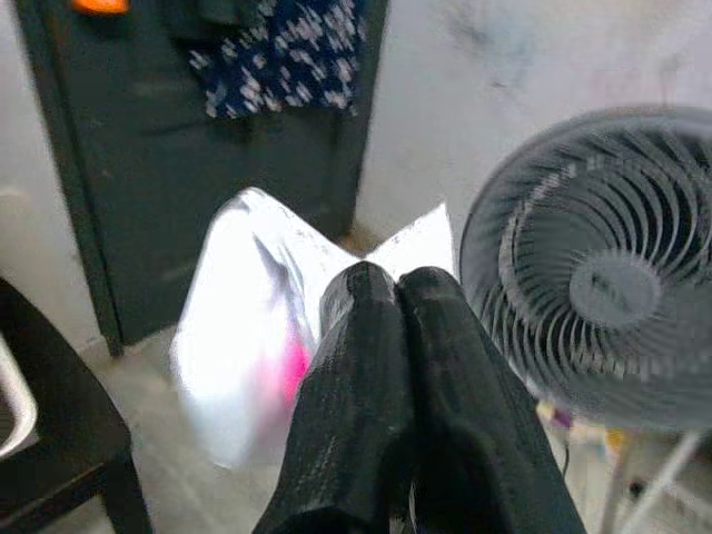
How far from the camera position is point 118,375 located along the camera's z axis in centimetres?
97.0

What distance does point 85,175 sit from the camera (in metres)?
0.804

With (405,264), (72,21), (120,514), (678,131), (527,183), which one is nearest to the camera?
(405,264)

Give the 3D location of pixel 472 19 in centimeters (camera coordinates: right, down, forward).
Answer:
(26.3, -55.1, 101.4)

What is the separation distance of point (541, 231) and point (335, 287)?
32.0 centimetres

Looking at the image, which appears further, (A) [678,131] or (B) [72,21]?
(B) [72,21]

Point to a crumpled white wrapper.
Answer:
(250, 346)

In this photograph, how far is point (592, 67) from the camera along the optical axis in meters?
0.900

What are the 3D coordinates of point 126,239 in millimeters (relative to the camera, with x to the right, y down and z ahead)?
(-461, -49, 908)

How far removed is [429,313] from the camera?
7.5 cm

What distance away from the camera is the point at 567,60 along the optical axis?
0.923 meters

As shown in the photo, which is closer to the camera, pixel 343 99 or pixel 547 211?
pixel 547 211

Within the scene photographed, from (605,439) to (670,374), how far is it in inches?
30.62

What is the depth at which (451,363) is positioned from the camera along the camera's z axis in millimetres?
64

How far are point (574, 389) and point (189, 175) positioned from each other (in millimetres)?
825

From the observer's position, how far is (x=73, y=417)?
18.16 inches

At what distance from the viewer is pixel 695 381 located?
13.34 inches

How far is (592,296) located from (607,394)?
9.4 centimetres
